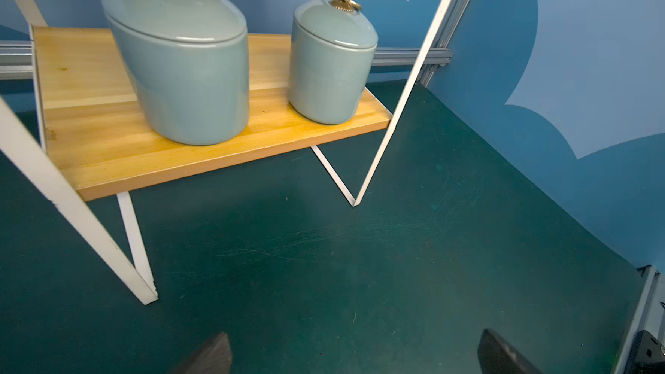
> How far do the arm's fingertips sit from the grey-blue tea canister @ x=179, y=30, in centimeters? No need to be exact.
~17 cm
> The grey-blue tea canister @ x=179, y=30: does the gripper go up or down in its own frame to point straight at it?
up
